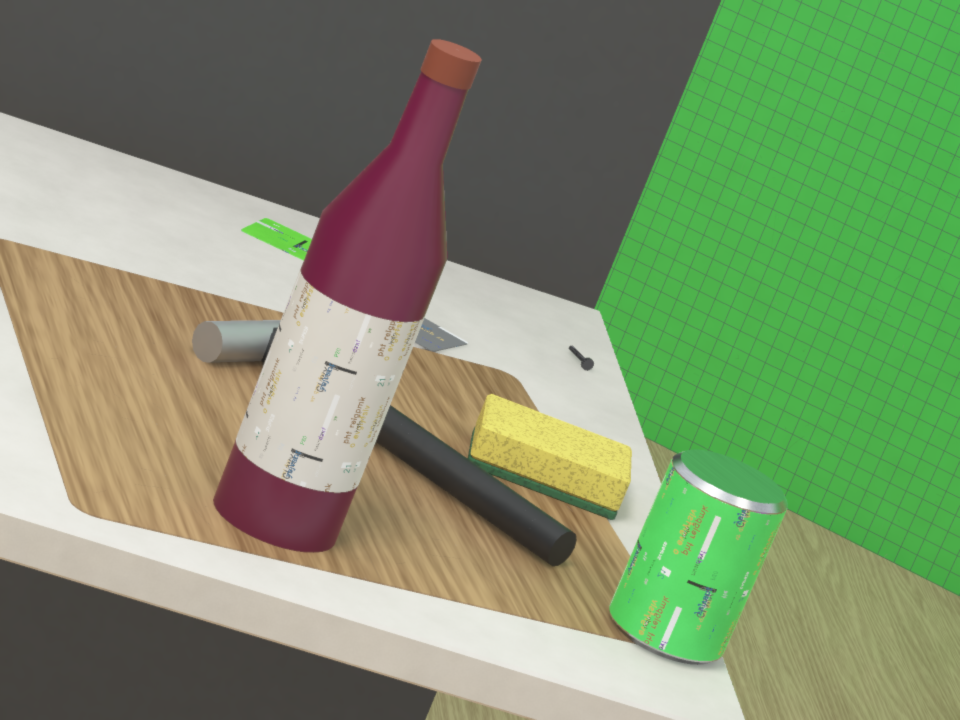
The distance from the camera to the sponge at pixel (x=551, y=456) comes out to 2.18 m.
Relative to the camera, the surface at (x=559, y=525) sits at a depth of 2.08 m.
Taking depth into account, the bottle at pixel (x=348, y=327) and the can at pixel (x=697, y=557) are 0.25 m apart.
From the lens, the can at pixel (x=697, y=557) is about 1.99 m away.
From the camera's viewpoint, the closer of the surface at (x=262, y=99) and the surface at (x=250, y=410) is the surface at (x=250, y=410).
